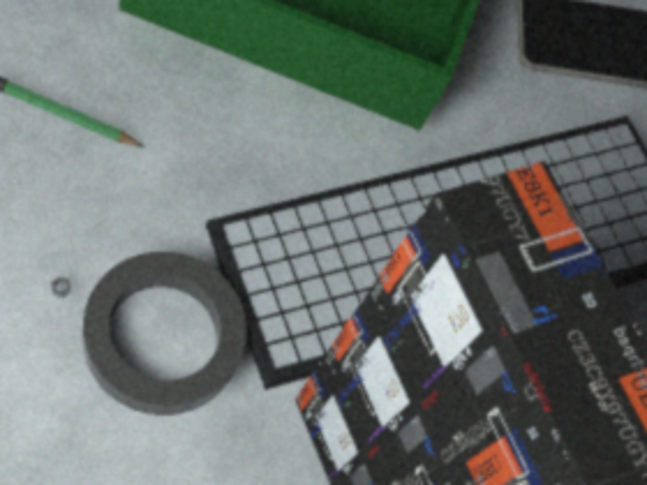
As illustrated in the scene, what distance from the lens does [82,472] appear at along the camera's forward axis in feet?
2.275

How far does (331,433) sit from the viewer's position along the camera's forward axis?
0.694m

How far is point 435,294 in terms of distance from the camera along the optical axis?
0.501 meters

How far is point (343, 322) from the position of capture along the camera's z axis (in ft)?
2.510

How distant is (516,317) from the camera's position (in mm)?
455

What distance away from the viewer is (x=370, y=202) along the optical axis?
2.660 feet

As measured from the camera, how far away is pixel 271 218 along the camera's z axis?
787mm

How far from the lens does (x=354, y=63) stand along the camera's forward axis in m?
0.817

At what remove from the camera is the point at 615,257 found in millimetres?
833
